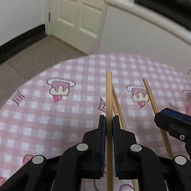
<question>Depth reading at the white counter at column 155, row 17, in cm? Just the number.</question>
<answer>39.2</answer>
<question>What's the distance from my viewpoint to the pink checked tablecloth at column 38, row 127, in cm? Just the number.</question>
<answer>20.8</answer>
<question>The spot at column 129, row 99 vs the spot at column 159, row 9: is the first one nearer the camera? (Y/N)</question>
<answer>Y</answer>
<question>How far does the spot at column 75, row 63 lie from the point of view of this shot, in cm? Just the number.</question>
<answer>30.1</answer>
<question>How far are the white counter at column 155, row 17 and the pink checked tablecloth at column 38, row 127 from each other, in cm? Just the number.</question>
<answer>45.2</answer>
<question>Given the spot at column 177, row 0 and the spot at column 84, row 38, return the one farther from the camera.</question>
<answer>spot at column 84, row 38</answer>
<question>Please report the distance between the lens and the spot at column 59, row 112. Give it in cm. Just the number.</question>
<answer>22.9</answer>
